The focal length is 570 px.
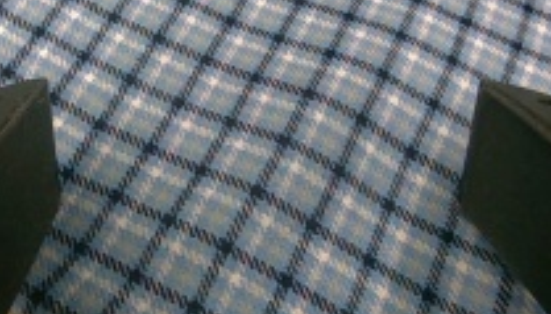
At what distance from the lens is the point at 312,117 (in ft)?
0.50

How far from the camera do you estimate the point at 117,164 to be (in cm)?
14.7

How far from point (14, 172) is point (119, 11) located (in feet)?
0.30

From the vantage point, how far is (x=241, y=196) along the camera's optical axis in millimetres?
144

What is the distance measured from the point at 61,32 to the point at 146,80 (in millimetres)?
29

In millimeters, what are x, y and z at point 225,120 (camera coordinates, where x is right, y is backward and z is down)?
(-14, -153, -10)

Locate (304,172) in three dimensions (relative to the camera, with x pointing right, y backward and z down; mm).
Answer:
(7, -147, 4)

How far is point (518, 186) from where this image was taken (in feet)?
0.33

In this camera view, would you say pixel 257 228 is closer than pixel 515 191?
No

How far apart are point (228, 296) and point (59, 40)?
85 mm

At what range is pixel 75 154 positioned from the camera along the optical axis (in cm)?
14.7

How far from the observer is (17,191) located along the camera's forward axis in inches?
3.15

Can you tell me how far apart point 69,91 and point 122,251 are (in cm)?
4.8

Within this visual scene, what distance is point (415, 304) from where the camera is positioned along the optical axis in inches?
5.50

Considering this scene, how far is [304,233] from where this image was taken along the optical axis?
0.14 m

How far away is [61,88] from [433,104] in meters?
0.10

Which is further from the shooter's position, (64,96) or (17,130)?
(64,96)

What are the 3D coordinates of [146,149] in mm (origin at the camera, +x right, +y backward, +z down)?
(-34, -149, -2)

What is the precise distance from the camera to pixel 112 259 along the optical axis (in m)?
0.14

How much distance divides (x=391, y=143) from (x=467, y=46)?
39mm
